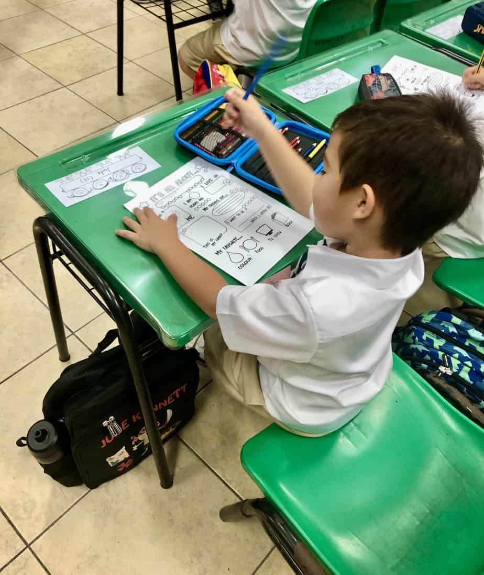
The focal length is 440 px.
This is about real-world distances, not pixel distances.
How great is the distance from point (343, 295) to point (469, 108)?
33cm

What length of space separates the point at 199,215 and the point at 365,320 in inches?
14.9

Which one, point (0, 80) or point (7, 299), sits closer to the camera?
point (7, 299)

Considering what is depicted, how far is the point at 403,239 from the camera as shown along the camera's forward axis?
25.1 inches

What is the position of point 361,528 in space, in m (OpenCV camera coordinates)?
(0.20, 0.40, 0.74)

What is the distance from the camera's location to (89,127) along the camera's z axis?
7.26 feet

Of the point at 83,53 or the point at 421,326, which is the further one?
the point at 83,53

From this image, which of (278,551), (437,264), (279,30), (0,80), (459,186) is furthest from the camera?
(0,80)

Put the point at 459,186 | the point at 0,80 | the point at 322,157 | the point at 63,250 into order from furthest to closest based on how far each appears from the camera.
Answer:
the point at 0,80
the point at 322,157
the point at 63,250
the point at 459,186

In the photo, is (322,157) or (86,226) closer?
(86,226)

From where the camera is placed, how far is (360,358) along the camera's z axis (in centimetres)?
73

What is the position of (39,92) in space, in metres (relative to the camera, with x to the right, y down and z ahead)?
(-1.10, -1.06, 2.39)

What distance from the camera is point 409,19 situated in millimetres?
1587

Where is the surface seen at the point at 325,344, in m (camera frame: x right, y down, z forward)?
(0.12, 0.08, 0.65)

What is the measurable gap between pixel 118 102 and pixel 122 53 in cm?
25

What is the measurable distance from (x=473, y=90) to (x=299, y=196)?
2.51 feet

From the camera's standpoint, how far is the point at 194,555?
1119 millimetres

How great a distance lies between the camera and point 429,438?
845 mm

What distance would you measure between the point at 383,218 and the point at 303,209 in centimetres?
26

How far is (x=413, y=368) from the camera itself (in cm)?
104

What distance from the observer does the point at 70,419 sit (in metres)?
0.92

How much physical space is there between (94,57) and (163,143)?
6.96 ft

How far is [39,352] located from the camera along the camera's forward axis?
1.43 m
